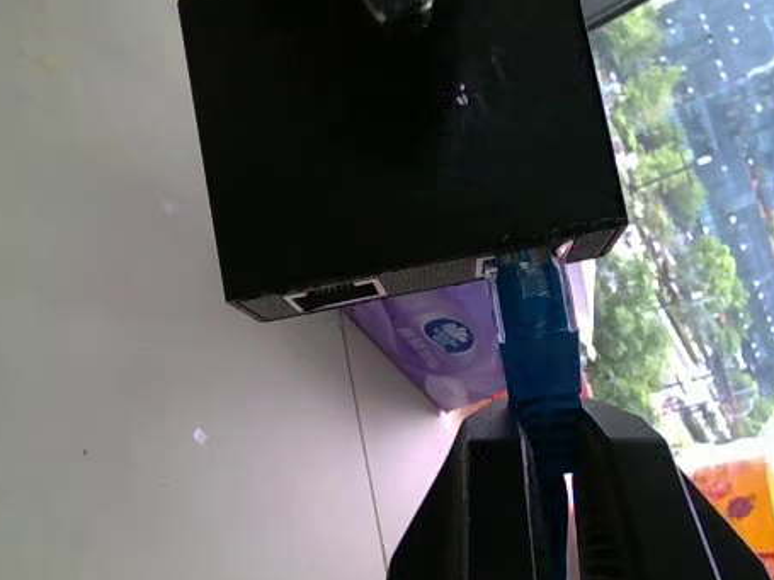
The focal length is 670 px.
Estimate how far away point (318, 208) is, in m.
0.092
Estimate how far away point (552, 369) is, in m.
0.090
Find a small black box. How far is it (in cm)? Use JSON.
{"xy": [381, 159], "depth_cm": 9.1}
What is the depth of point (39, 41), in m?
0.278
